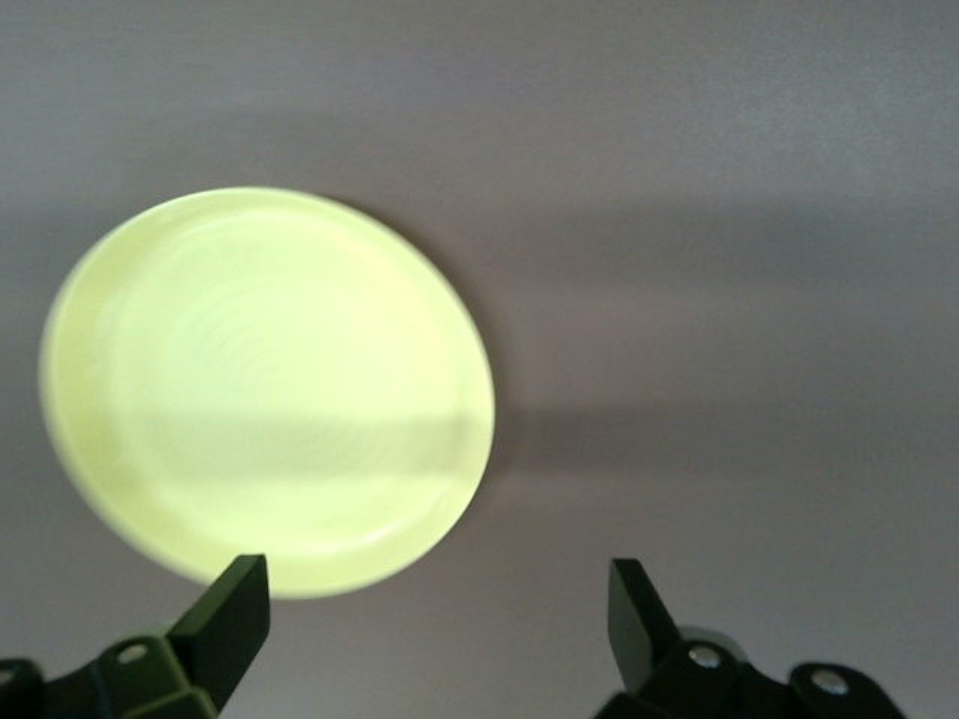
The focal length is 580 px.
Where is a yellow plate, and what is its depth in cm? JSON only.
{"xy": [264, 373], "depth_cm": 25.3}
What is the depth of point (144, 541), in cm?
26.4
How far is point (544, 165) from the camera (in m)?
0.23
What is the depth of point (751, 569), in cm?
29.2
